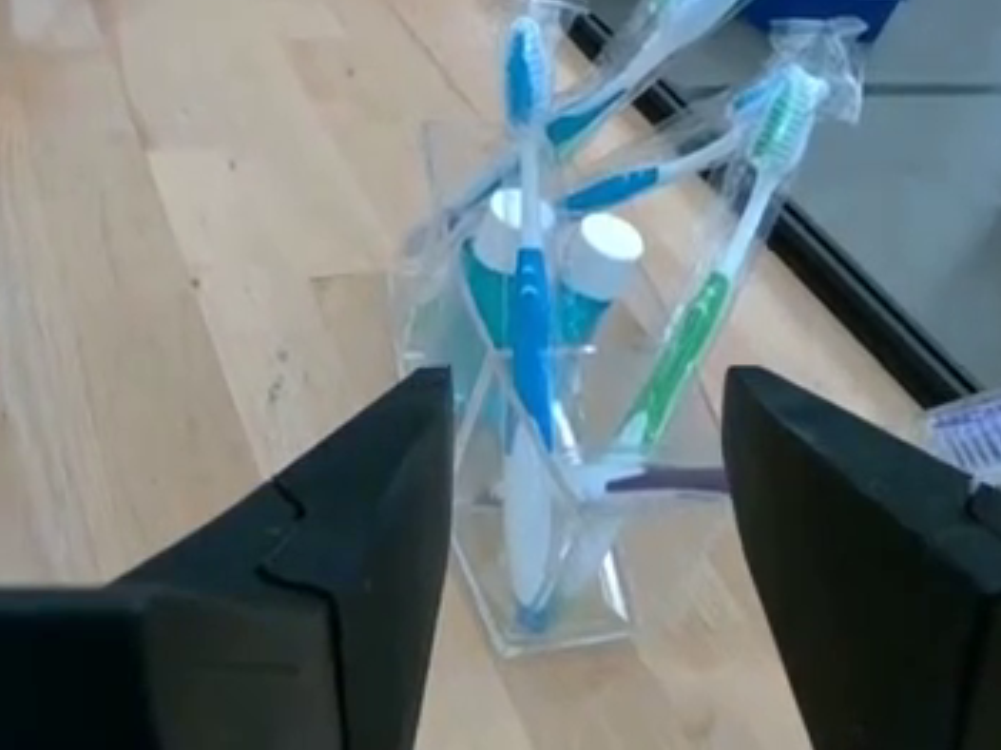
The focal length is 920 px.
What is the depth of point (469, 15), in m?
0.629
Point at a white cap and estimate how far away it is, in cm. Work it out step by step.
Position in the image: (603, 252)
Edge pixels: (585, 296), (616, 217)
Size in the image = √((616 − 585)² + (296 − 217)²) = 85 px
Physical size ≈ 2.9 cm
Distance = focal length × physical size ÷ size in the image = 920 × 2.9 ÷ 85 = 31.4 cm
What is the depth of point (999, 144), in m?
2.843
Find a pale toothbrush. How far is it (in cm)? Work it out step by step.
Position in the image: (782, 135)
Edge pixels: (640, 450), (808, 76)
Size in the image = √((808 − 640)² + (450 − 76)²) = 410 px
Physical size ≈ 12.3 cm
Distance = focal length × physical size ÷ size in the image = 920 × 12.3 ÷ 410 = 27.6 cm
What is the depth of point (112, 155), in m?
0.419
